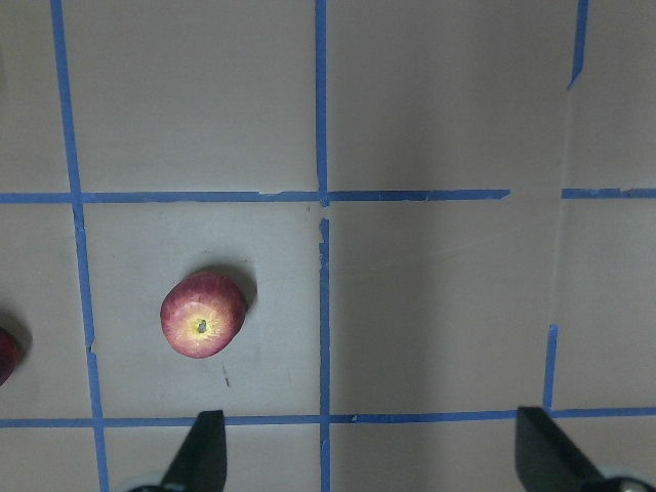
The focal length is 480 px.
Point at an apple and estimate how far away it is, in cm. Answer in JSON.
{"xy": [203, 310], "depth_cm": 42.1}
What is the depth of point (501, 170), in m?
0.464
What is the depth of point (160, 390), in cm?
50.1
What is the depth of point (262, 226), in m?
0.470
